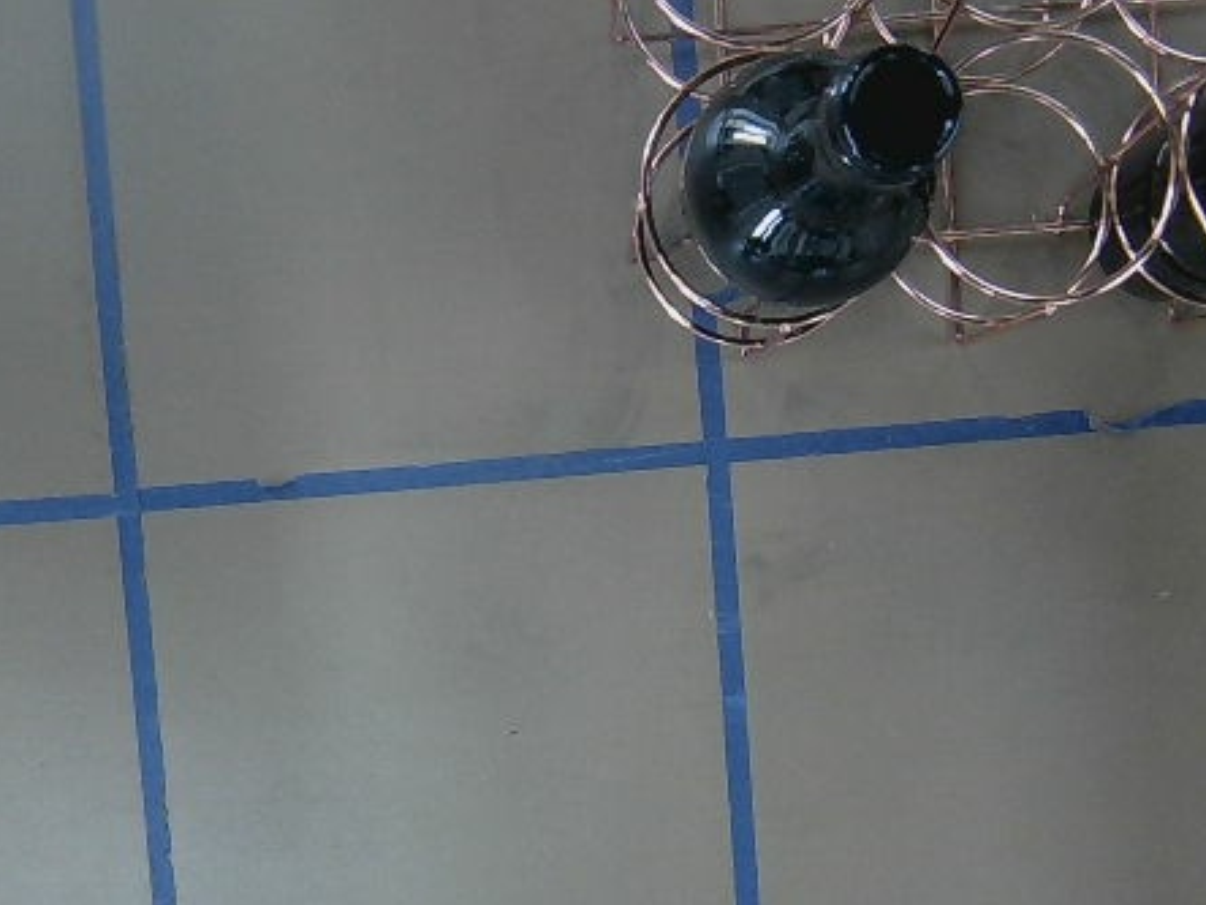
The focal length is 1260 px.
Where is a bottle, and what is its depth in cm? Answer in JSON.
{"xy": [794, 120], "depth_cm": 33.2}
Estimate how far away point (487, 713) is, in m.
0.524
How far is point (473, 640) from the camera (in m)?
0.523
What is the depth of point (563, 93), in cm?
51.0
